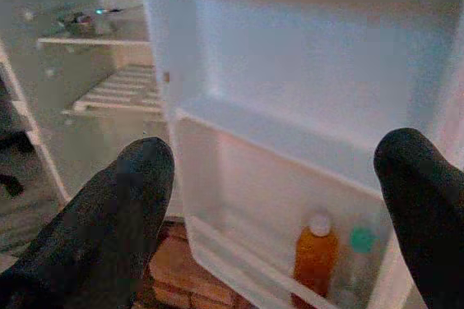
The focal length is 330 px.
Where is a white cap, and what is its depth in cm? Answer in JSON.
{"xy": [320, 221], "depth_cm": 48.0}
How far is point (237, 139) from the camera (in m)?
0.426
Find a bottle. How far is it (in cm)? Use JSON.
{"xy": [317, 246], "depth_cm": 46.8}
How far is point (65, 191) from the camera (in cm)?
85.7
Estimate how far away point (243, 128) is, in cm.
43.5
